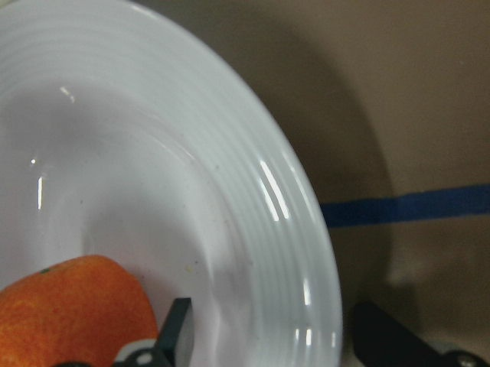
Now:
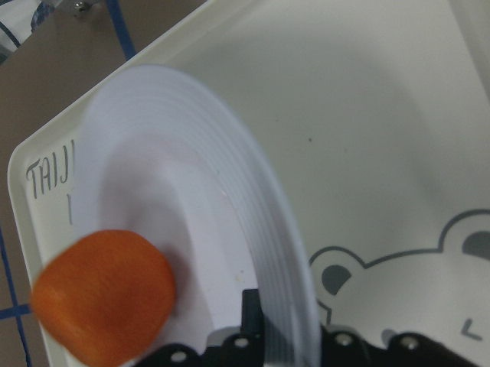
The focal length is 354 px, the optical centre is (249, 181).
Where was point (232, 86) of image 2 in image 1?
out of view
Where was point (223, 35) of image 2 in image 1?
out of view
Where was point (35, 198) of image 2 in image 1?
out of view
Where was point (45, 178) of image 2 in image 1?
out of view
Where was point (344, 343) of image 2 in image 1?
on the gripper
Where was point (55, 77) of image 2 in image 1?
out of view
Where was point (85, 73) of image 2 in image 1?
out of view
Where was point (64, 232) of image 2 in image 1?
out of view
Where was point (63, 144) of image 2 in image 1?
out of view
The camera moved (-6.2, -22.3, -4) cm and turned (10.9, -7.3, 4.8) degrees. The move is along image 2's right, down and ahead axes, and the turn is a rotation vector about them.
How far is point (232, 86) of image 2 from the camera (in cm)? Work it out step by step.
Same point in image 1: out of view, so can't triangulate
Depth ≈ 21.0 cm
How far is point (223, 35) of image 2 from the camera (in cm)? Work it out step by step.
Same point in image 1: out of view, so can't triangulate
Depth ≈ 21.1 cm
